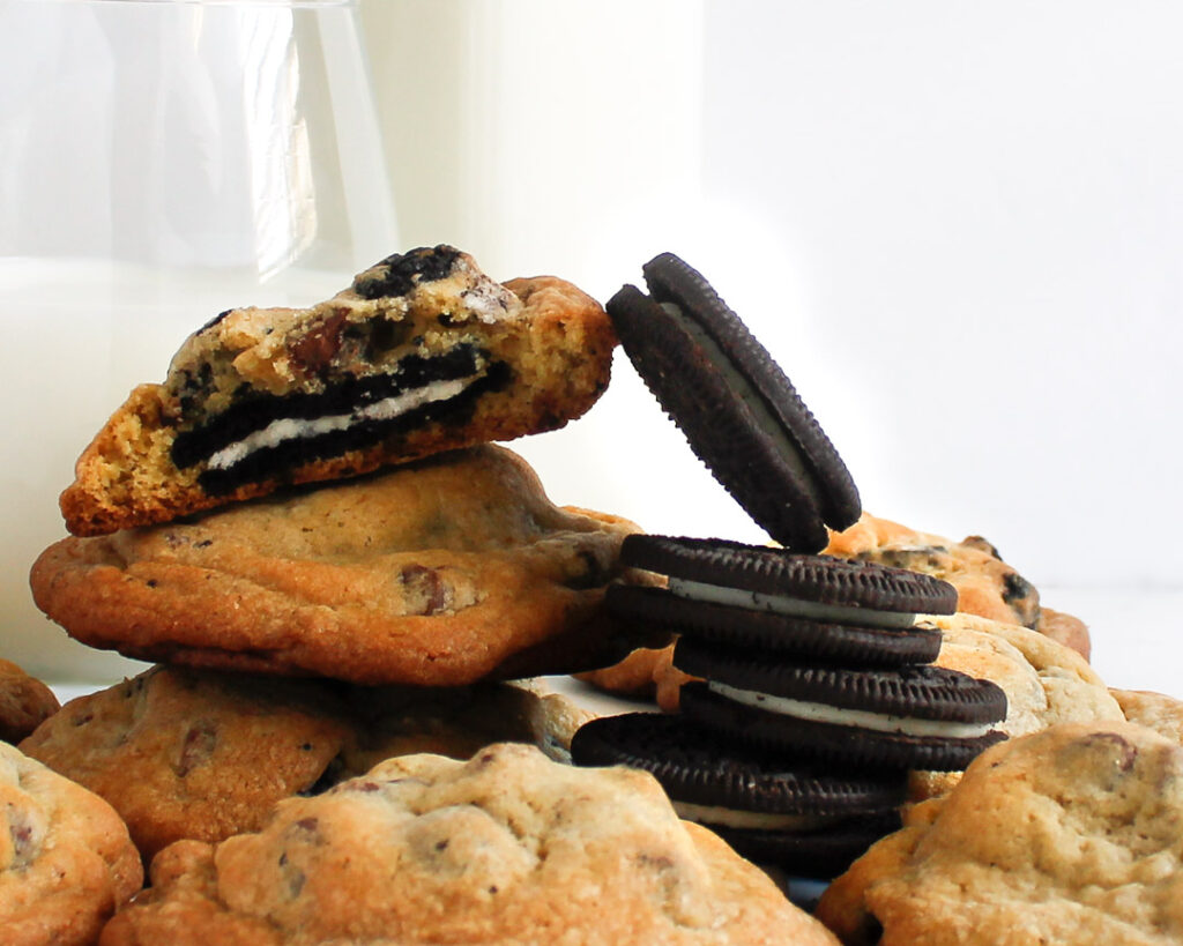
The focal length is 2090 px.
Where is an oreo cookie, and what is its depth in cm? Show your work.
Pixel: (785, 601)
Edge pixels: (611, 587), (950, 612)
Span in pixels = sqrt((950 - 611)^2 + (612 - 587)^2) = 340 px
Physical span: about 4.4 cm
Distance = focal length * physical span / span in pixels = 2090 * 4.4 / 340 = 27.0 cm
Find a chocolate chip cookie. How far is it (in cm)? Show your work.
Pixel: (357, 582)
Edge pixels: (36, 591), (623, 573)
Span in pixels = sqrt((623 - 36)^2 + (591 - 573)^2) = 587 px
Physical span: about 8.0 cm
Distance = focal length * physical span / span in pixels = 2090 * 8.0 / 587 = 28.5 cm
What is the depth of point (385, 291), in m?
0.293
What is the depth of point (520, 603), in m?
0.283
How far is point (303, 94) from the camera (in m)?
0.376
